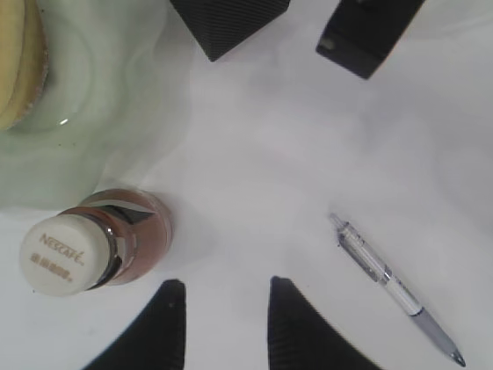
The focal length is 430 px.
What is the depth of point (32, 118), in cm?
32.7
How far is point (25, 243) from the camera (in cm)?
16.7
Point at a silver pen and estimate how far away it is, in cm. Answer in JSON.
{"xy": [351, 242], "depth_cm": 32.4}
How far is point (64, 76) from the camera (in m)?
0.328
